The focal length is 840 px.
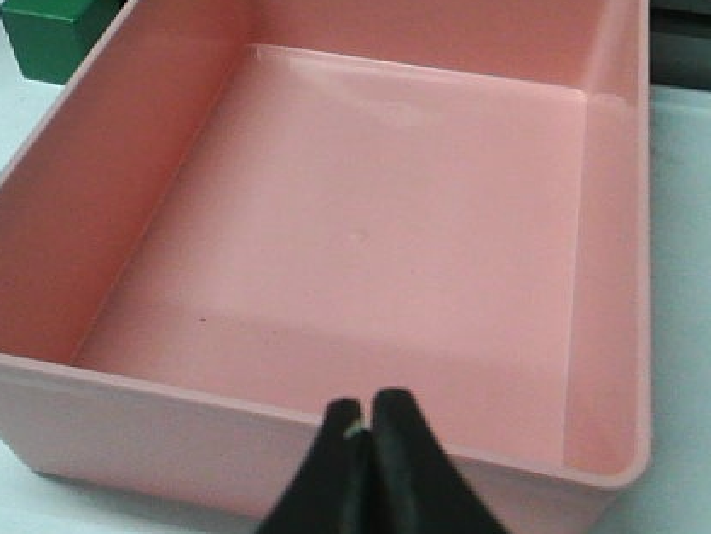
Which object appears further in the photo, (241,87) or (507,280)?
(241,87)

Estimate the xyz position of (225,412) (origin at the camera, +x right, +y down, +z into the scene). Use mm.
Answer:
(-39, 44, 257)

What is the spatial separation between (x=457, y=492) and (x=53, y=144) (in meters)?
0.294

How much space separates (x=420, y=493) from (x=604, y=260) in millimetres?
287

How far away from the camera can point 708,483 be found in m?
0.349

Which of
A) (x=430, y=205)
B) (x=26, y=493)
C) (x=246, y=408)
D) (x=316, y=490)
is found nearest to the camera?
(x=316, y=490)

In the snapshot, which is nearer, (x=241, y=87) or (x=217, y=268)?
(x=217, y=268)

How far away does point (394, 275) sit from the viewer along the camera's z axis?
413 millimetres

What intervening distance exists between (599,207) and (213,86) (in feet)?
0.768

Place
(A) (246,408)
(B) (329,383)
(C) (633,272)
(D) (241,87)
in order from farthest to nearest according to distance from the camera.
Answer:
(D) (241,87), (B) (329,383), (C) (633,272), (A) (246,408)

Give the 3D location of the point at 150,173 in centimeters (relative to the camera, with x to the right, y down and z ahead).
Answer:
(-10.4, -4.8, 42.8)

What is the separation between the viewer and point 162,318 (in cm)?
39.4

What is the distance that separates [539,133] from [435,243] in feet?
0.352

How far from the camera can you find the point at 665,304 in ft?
1.338

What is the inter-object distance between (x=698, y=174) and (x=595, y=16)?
4.16 inches

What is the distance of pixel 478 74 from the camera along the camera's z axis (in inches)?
20.28

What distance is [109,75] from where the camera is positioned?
37.2 cm

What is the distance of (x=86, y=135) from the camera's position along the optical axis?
361mm

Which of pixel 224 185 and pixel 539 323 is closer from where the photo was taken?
pixel 539 323

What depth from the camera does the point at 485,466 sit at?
245 millimetres

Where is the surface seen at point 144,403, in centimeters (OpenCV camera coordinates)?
(-6.6, 4.2, 26.6)

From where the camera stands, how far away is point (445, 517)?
8.2 centimetres

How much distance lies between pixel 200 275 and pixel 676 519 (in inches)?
9.28
